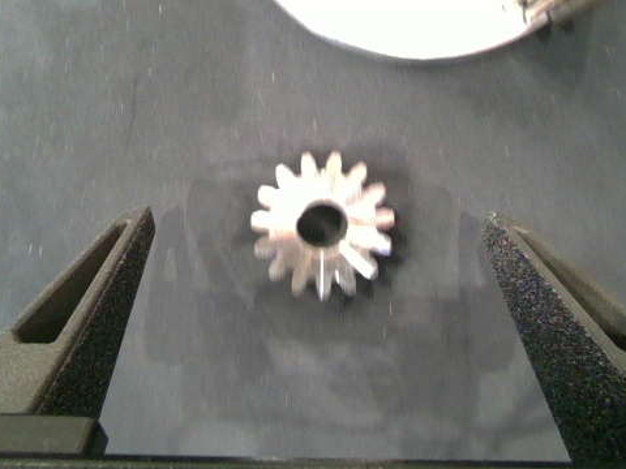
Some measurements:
[INFO] depth order the point at <125, 309> vs the point at <425, 163> - farther: point at <425, 163>
[INFO] dist the point at <125, 309> to the point at <515, 50> (cm): 15
[INFO] the point at <600, 207> distance from the point at <578, 57> (cm): 5
